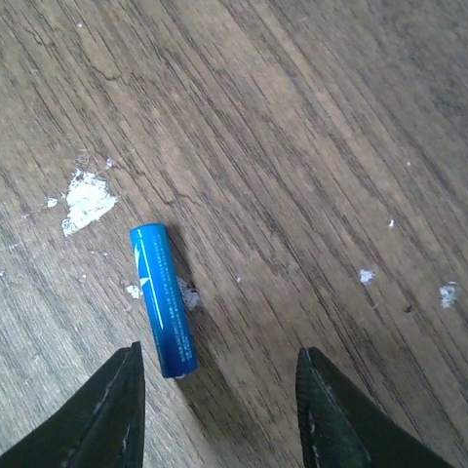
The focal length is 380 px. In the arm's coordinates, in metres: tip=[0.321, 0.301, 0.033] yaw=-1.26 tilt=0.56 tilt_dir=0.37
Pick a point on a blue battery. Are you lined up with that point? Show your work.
Blue battery: pixel (149, 238)
Where the gripper would land: (237, 358)
Error right in the picture ≈ -0.024 m
Error up in the picture ≈ 0.034 m
Picture right, in the arm's axes = (cos(yaw), sin(yaw)) = (cos(-1.26), sin(-1.26)) = (0.306, -0.952)
Picture up, in the arm's axes = (-sin(yaw), cos(yaw)) = (0.952, 0.306)
Move = error right × picture right + error up × picture up = -0.024 × (0.306, -0.952) + 0.034 × (0.952, 0.306) = (0.025, 0.033) m
Goal = tip + move = (0.321, 0.301) + (0.025, 0.033) = (0.346, 0.334) m
Distance to move = √(0.025² + 0.033²) = 0.041 m
Lined up (within 0.02 m)? 0.041 ≥ 0.02, so no
